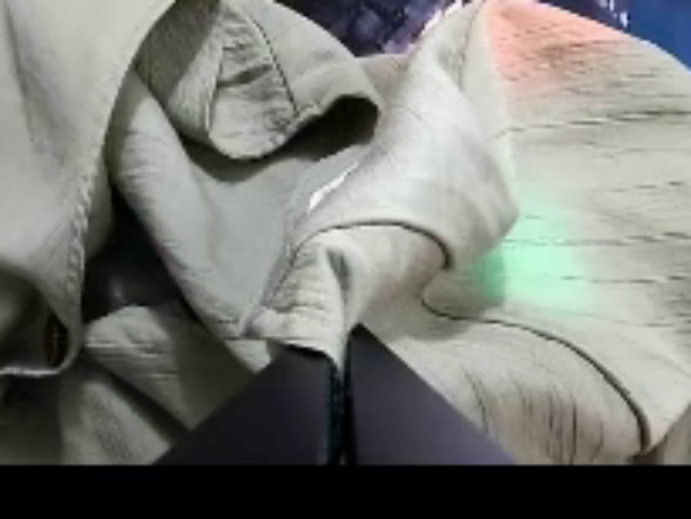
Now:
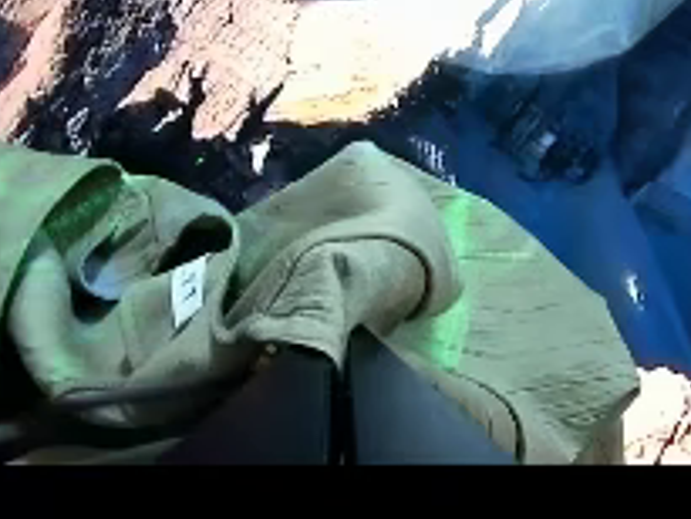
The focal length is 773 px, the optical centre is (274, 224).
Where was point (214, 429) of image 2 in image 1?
on the gripper
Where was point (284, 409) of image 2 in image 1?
on the gripper
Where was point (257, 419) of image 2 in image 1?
on the gripper
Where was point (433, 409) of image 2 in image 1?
on the gripper
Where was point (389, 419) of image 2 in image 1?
on the gripper
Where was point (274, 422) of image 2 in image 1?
on the gripper
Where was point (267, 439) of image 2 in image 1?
on the gripper
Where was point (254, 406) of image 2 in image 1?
on the gripper
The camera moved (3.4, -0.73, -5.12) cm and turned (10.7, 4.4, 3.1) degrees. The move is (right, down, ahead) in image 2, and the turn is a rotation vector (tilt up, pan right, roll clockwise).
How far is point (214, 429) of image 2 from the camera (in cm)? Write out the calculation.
Match in image 1: it moves with the camera, so can't triangulate
Depth by eye: about 11.2 cm
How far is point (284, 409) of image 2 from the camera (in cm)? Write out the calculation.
Match in image 1: it moves with the camera, so can't triangulate
Depth by eye: about 11.9 cm
